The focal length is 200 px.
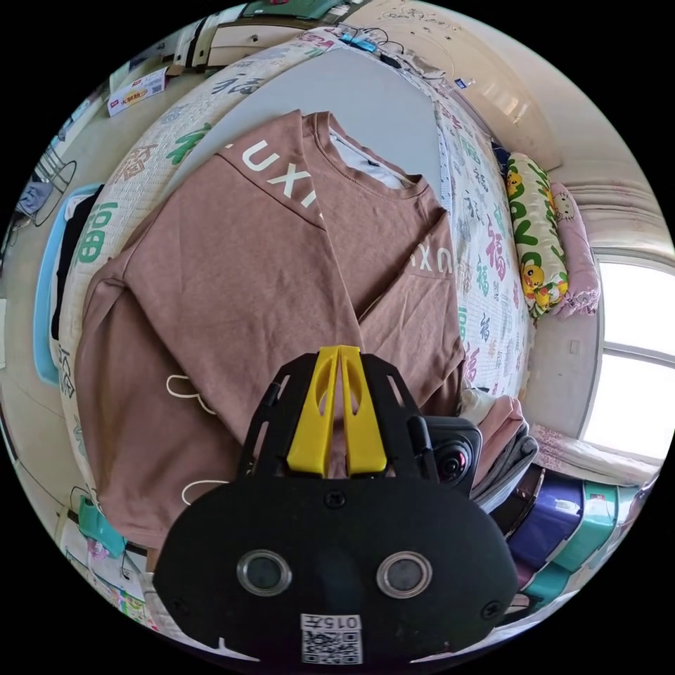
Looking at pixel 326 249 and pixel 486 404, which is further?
pixel 486 404

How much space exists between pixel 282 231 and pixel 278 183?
0.188ft

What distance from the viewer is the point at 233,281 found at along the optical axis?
153 mm

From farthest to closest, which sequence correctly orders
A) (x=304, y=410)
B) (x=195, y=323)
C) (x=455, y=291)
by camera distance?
(x=455, y=291), (x=195, y=323), (x=304, y=410)

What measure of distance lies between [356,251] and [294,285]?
0.085 meters

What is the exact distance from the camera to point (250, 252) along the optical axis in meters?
0.157

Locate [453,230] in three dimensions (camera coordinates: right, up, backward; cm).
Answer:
(22.5, 22.4, -31.3)

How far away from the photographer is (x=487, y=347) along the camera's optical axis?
42.6 centimetres

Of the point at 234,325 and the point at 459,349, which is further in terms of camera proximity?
the point at 459,349

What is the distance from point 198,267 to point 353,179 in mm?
204

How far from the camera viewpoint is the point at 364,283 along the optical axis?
0.220 meters

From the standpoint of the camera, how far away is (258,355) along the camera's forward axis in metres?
0.170

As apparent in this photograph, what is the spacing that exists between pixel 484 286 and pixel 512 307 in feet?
0.958

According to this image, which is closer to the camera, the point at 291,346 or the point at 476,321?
the point at 291,346

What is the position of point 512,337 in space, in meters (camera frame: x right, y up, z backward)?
(0.625, 0.025, -0.550)

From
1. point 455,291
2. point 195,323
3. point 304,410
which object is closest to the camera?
point 304,410

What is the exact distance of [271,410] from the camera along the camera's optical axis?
7.7 centimetres

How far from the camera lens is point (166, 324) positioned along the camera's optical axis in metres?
0.124

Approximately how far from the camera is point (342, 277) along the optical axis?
8.13 inches

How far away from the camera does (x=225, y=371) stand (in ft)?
0.512

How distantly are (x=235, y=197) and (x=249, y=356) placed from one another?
0.152m

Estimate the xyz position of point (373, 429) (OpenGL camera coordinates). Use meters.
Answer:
(0.013, -0.033, -0.072)

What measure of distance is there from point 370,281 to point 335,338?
83mm
